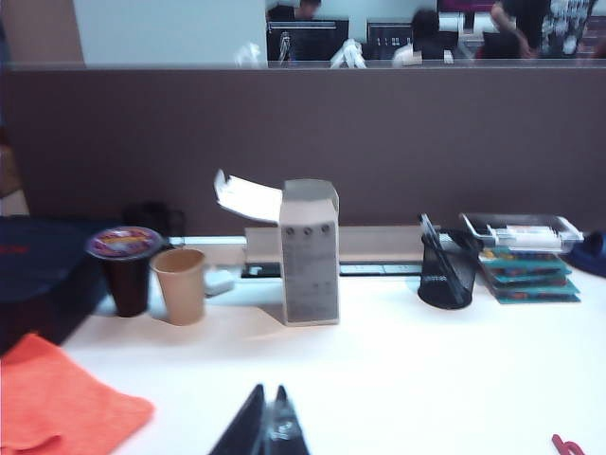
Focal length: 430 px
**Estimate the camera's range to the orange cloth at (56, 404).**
47.7 centimeters

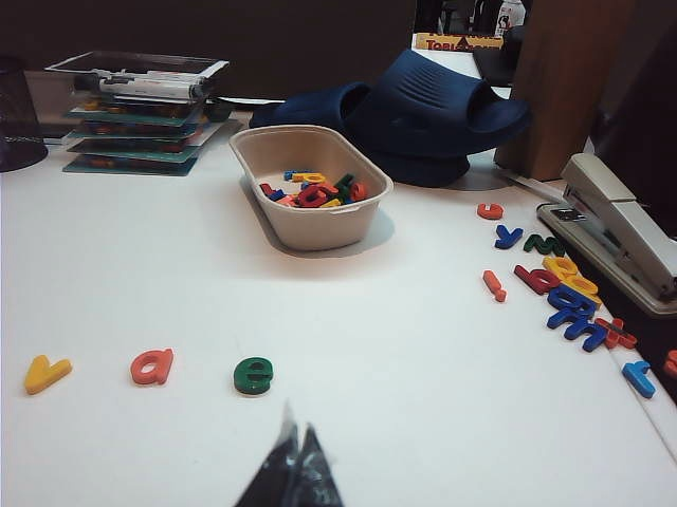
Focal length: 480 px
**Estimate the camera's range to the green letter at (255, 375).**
27.8 centimeters

